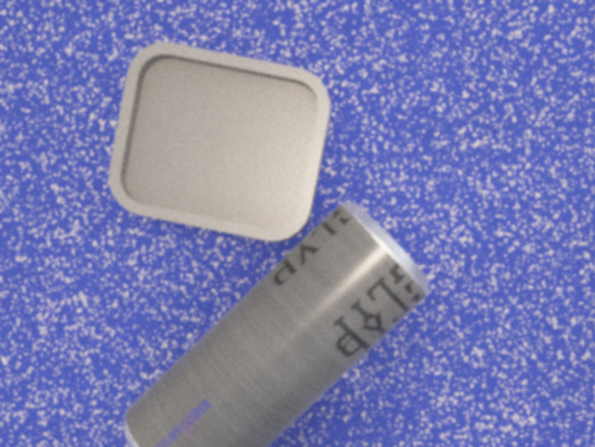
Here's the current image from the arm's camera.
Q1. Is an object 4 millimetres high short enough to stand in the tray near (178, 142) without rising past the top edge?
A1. Yes.

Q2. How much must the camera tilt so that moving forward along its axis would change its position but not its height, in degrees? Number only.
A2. 85

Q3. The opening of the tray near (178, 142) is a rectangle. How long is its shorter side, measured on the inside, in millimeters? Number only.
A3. 66

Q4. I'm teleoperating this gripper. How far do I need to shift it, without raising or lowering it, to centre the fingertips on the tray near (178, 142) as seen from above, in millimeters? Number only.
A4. 94

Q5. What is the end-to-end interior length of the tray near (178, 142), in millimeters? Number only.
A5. 80

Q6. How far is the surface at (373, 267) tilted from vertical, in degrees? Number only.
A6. 86

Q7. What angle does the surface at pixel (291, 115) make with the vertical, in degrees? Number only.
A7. 90

